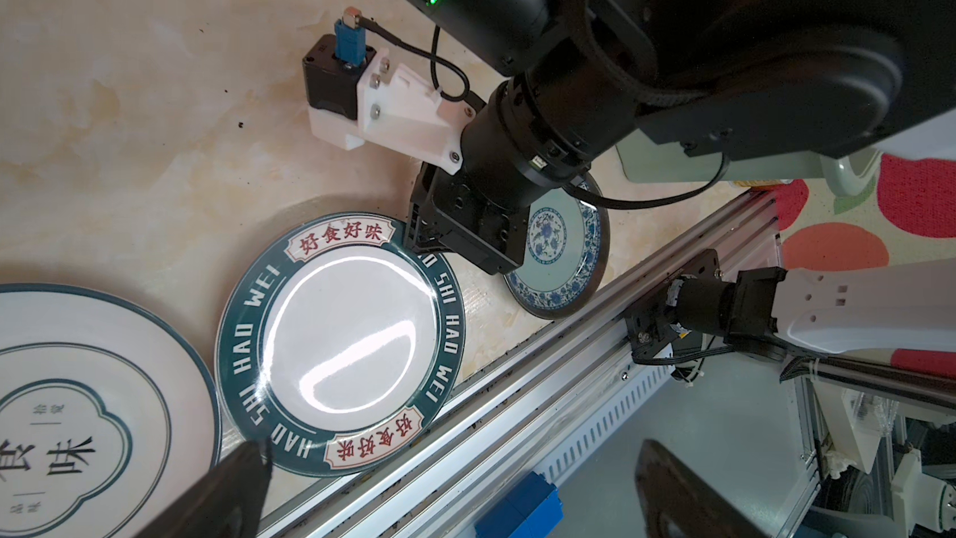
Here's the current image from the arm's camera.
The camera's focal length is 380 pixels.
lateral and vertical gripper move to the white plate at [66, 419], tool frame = 0.219 meters to the left / 0.095 meters down.
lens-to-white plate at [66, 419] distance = 0.217 meters.
